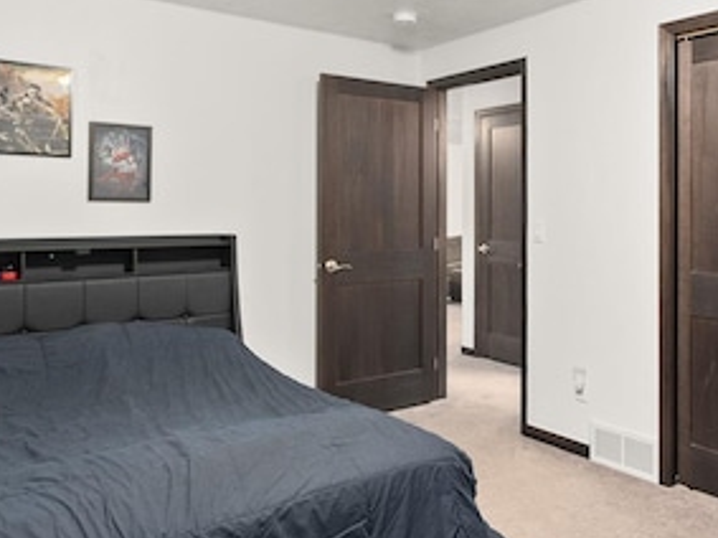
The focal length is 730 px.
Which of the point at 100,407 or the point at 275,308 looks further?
the point at 275,308

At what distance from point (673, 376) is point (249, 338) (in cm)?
245

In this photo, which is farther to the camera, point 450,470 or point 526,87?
point 526,87

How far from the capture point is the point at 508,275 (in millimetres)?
6435

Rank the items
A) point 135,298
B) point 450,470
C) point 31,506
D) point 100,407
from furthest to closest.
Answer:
point 135,298
point 100,407
point 450,470
point 31,506

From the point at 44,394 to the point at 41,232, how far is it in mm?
1126

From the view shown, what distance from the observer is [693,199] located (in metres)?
3.34

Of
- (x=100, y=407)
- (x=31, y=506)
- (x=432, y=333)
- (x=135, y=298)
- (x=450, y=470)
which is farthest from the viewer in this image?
(x=432, y=333)

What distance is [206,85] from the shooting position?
14.4ft

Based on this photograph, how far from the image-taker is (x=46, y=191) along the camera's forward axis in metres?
3.99

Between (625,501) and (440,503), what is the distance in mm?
1415

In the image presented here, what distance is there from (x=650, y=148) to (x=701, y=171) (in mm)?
292

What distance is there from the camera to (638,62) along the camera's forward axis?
3.53 m

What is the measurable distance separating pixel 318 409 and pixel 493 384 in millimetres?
3045

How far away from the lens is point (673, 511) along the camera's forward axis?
3.22 m

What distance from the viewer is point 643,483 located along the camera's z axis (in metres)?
3.55

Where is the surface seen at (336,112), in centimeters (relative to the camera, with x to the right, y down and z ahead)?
(-12, -100, 465)

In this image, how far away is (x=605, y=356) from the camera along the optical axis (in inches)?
150

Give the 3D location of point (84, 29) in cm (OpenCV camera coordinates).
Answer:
(-142, -128, 402)

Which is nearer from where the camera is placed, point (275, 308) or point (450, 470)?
point (450, 470)

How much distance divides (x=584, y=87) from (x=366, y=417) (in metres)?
2.24

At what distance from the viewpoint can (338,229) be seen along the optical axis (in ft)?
15.4

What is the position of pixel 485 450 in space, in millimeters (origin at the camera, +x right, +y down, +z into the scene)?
(731, 1009, 4130)
